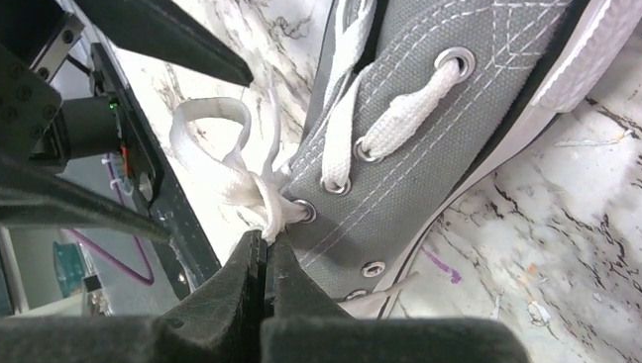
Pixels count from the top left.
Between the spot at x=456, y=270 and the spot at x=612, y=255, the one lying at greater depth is the spot at x=456, y=270.
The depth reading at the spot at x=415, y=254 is 7.4 inches.
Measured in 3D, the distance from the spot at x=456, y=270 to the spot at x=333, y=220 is 2.7 inches.
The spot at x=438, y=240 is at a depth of 7.2 inches.
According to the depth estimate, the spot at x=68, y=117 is 16.0 inches from the camera.
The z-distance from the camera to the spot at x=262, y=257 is 4.6 inches.
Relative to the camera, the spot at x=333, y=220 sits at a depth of 5.5 inches.
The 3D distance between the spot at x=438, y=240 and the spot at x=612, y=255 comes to 2.4 inches.
